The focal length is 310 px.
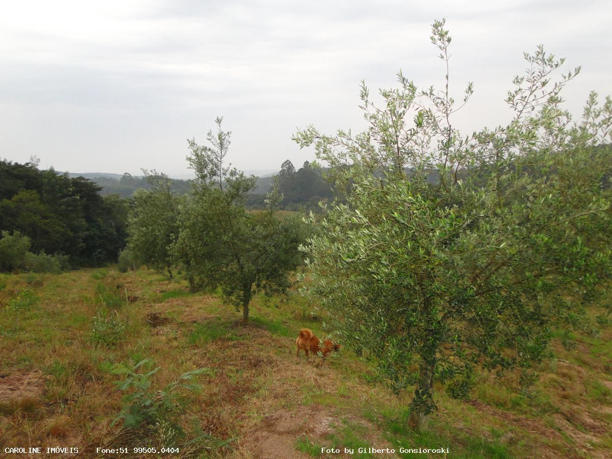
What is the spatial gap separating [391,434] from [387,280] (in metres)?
4.90

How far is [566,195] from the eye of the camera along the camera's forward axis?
6.86 meters

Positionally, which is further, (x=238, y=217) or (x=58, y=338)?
(x=238, y=217)

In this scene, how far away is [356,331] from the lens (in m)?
7.18

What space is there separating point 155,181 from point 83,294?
1108 cm

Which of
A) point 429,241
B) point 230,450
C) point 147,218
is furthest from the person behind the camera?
point 147,218

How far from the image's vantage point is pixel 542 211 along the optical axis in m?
6.21

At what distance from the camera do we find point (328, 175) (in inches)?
392

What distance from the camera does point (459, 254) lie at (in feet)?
19.4

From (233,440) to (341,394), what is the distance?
4144 mm

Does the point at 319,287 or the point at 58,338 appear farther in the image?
the point at 58,338

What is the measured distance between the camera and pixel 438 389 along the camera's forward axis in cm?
1280

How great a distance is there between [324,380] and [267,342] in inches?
193

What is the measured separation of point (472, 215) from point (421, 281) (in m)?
1.83

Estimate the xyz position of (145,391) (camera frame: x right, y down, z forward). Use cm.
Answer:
(-429, 434, 830)

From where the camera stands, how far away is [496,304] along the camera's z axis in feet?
20.4

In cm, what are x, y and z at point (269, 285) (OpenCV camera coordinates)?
(-208, 314, 1748)

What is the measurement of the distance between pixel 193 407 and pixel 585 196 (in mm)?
11531

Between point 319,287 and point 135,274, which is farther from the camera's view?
point 135,274

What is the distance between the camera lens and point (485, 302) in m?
6.30

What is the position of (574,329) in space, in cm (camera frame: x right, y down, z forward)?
(549, 204, 636)

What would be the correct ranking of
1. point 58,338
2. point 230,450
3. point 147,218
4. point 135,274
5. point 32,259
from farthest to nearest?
1. point 135,274
2. point 32,259
3. point 147,218
4. point 58,338
5. point 230,450

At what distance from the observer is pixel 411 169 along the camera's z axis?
778 centimetres
